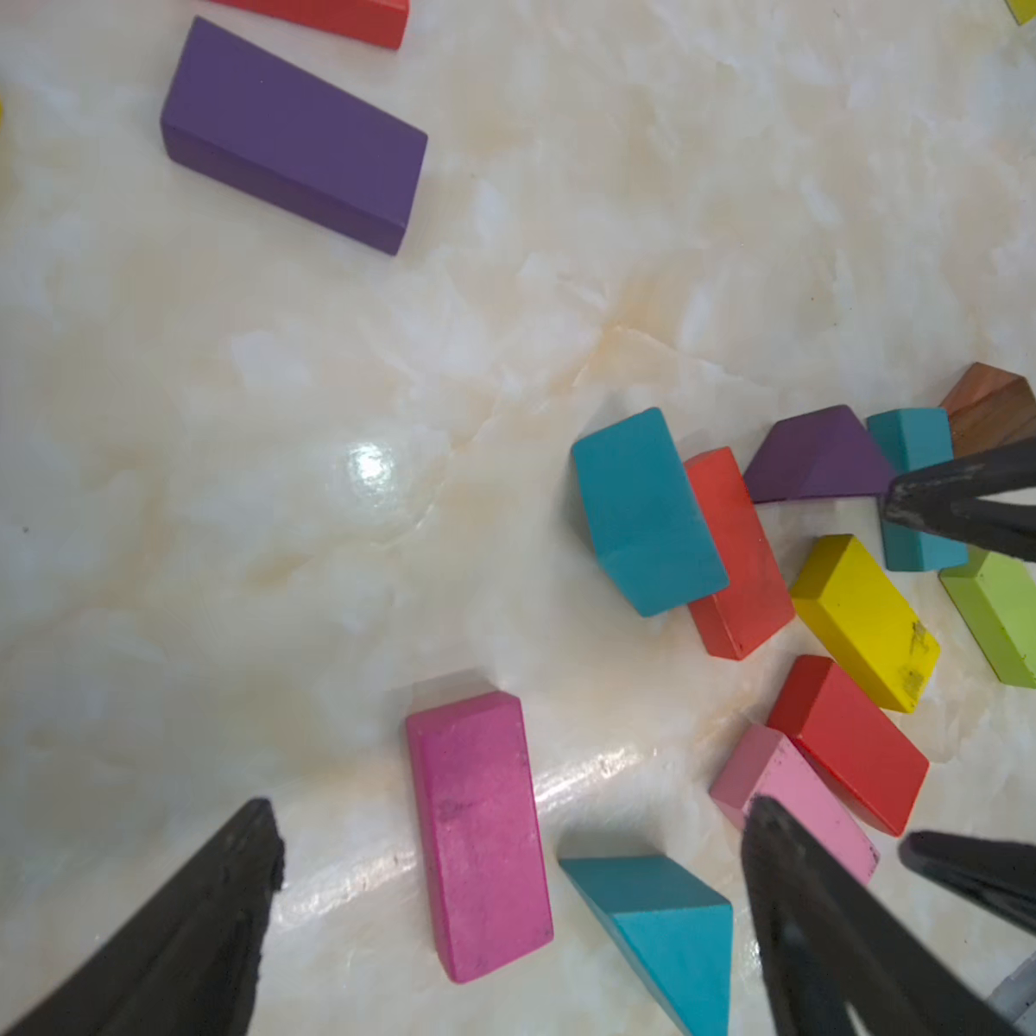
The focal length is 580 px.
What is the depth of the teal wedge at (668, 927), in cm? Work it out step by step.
True size ≈ 2.9 cm
Edges: (626, 959), (718, 892)
Apparent size = √((718 − 626)² + (959 − 892)²) = 114 px
Distance = focal length × true size ÷ apparent size = 580 × 2.9 ÷ 114 = 14.8 cm
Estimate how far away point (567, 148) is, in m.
0.194
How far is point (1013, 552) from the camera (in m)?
0.147
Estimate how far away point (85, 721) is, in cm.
13.0
